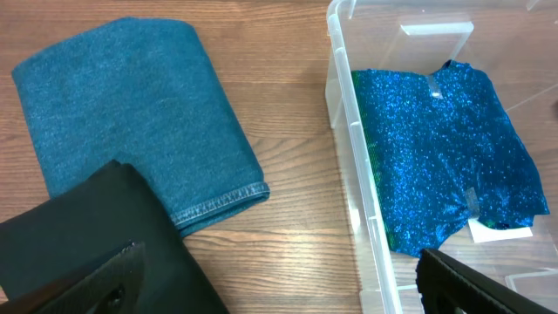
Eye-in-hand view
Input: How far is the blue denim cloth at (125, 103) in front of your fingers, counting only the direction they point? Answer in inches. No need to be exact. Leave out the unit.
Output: 10
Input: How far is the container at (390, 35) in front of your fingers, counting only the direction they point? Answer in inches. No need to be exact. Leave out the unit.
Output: 12
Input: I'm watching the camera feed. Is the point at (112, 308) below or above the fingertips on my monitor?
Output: Below
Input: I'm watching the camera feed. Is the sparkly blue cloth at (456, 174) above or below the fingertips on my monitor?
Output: Above
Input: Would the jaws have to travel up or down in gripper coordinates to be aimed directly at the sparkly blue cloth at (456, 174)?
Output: down
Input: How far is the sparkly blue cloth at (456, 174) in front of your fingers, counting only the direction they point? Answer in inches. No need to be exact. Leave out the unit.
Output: 9
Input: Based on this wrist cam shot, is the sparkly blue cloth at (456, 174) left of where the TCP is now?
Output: No
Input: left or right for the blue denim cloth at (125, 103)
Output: left
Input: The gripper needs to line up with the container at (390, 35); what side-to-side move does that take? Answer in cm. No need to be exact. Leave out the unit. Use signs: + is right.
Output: 13
